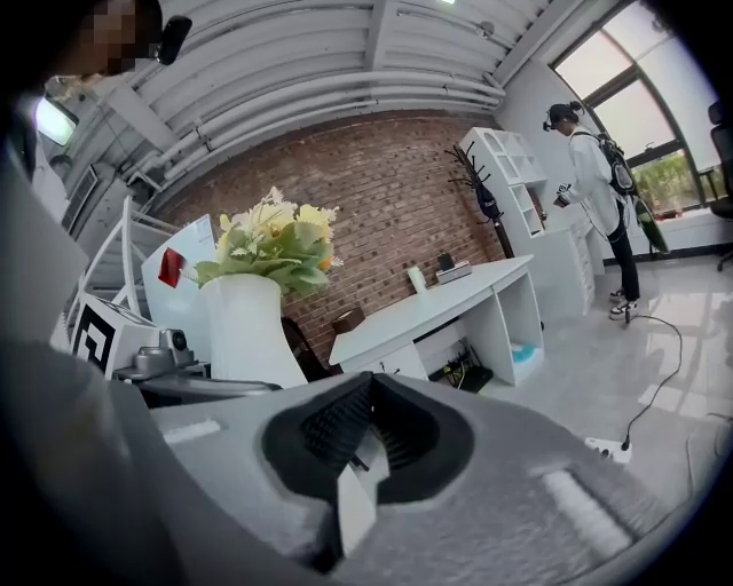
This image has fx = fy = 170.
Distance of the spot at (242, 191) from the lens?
115.4 centimeters.
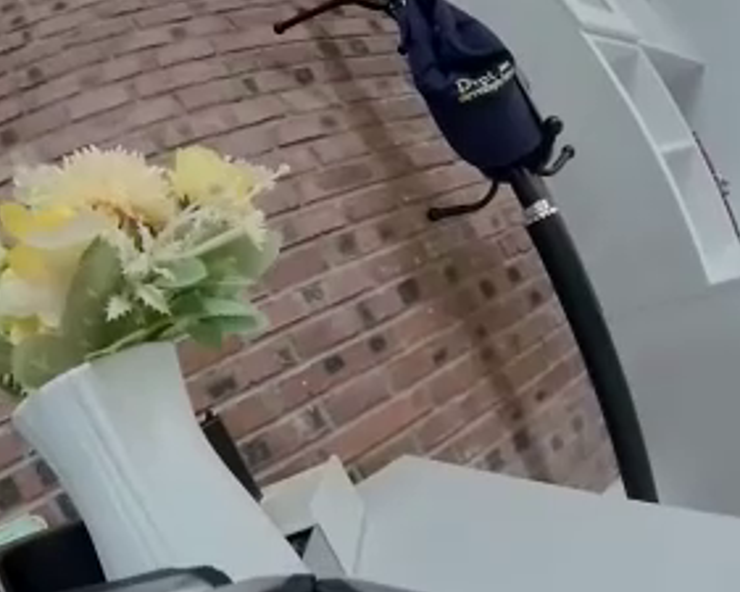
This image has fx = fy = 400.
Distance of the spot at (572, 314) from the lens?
56.9 centimeters.
